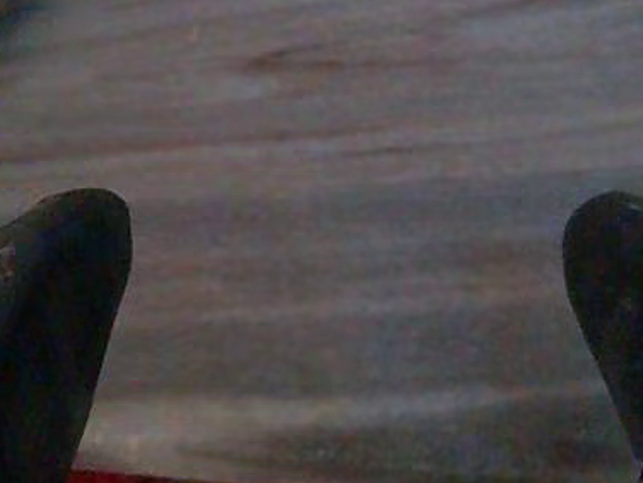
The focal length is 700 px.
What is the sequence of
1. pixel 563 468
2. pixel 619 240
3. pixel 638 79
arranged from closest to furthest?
pixel 619 240 < pixel 563 468 < pixel 638 79

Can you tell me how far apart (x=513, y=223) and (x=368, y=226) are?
2.9 cm

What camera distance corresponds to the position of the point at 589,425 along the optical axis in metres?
0.111

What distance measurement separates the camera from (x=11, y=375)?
0.212 feet

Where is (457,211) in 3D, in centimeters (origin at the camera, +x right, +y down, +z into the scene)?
(2.8, -0.6, 14.2)

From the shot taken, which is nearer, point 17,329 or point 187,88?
point 17,329

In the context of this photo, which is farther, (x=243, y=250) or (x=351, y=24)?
(x=351, y=24)

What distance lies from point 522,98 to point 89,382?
11.8 centimetres

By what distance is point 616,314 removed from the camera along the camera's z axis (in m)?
0.088

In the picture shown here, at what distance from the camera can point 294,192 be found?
152 mm

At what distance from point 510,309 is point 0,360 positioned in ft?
0.291

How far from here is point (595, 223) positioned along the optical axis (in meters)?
0.094

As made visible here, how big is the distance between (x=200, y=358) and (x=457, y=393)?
4.5cm

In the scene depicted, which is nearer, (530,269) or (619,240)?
(619,240)

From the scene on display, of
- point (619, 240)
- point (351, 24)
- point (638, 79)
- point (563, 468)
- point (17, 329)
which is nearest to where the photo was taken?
point (17, 329)

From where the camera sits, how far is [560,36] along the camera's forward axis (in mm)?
175

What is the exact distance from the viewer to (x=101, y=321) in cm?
9.3

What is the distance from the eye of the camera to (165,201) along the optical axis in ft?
0.509

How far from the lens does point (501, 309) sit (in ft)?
0.415

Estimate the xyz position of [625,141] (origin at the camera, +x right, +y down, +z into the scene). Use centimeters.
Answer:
(6.5, -2.2, 14.9)

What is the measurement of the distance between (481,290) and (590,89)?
0.209 ft

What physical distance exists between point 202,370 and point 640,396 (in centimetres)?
7.2

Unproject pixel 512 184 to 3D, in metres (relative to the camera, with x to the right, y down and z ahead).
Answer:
(0.040, -0.012, 0.145)
